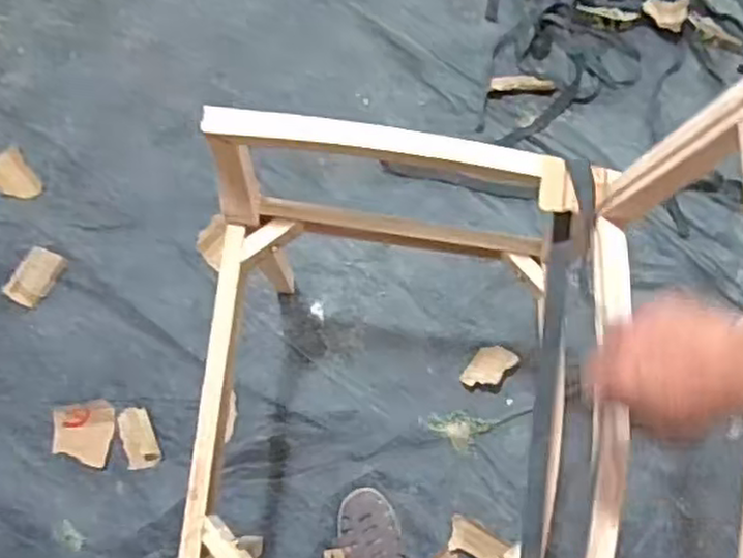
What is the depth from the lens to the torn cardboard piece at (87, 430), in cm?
133.8
